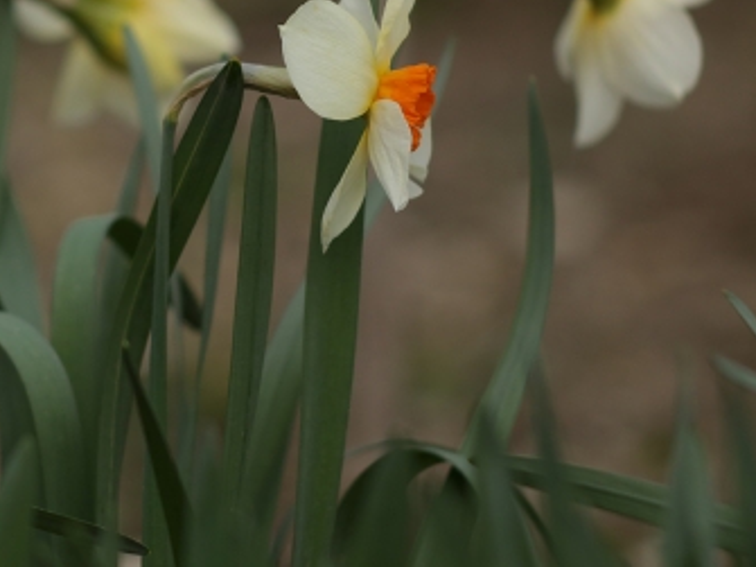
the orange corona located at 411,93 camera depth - 40.8cm
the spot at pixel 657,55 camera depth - 51.9cm
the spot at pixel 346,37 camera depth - 40.3cm
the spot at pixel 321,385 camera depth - 41.7cm
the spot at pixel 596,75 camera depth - 53.3cm
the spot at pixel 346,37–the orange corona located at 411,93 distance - 1.8cm
